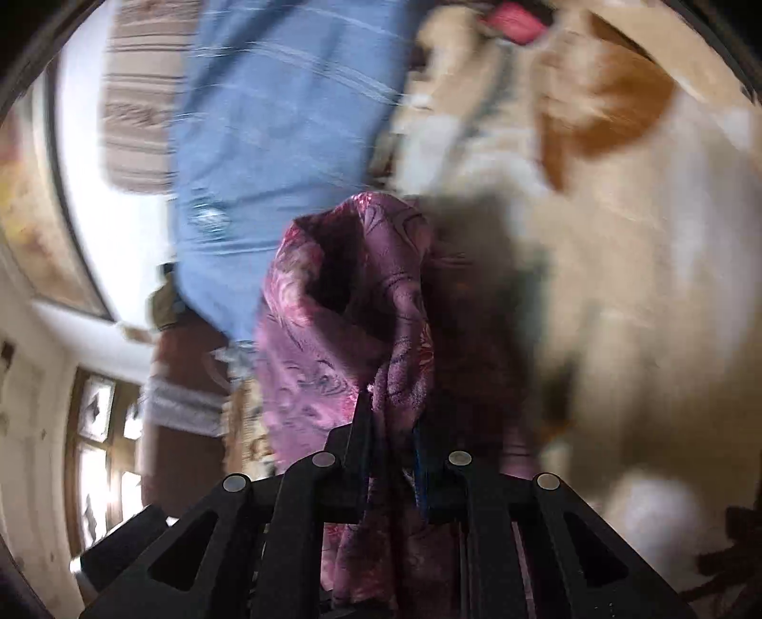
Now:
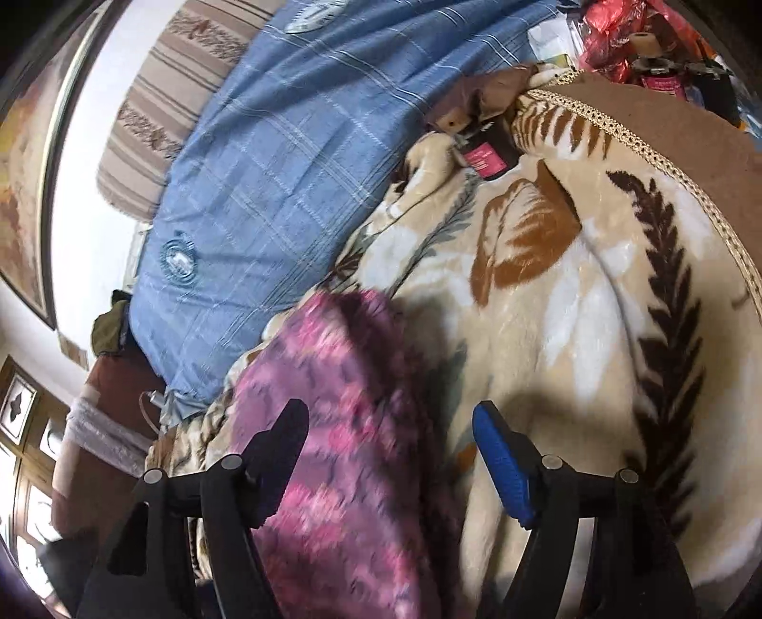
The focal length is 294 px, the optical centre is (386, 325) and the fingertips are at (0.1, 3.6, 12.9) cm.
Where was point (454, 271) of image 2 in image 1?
[512, 152]
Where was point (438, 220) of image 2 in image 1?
[478, 97]
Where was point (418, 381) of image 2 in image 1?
[486, 304]
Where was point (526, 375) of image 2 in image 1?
[655, 286]
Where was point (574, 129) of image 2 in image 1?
out of view
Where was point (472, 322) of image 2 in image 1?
[552, 214]
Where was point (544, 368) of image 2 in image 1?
[679, 281]
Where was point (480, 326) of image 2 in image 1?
[566, 218]
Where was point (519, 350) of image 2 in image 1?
[639, 248]
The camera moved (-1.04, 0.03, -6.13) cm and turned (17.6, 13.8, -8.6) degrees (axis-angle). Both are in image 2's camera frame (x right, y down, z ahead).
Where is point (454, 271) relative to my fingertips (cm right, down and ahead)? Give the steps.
Match in image 1: (512, 152)
Lens distortion: too large to triangulate
Estimated depth ≈ 23.7 cm
Right of the camera ≈ 5.6 cm
Down from the camera ≈ -4.5 cm
From the fingertips = (right, down, depth) − fingertips = (5.6, -4.5, 23.7) − (0.1, 3.6, 12.9) = (5.5, -8.1, 10.8) cm
Between the fingers? no
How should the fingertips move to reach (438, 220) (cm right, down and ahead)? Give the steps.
Match in image 1: (478, 97)
Lens distortion: too large to triangulate
Estimated depth ≈ 31.0 cm
Right of the camera ≈ 5.9 cm
Down from the camera ≈ -11.8 cm
From the fingertips = (right, down, depth) − fingertips = (5.9, -11.8, 31.0) − (0.1, 3.6, 12.9) = (5.8, -15.4, 18.1) cm
Between the fingers? no
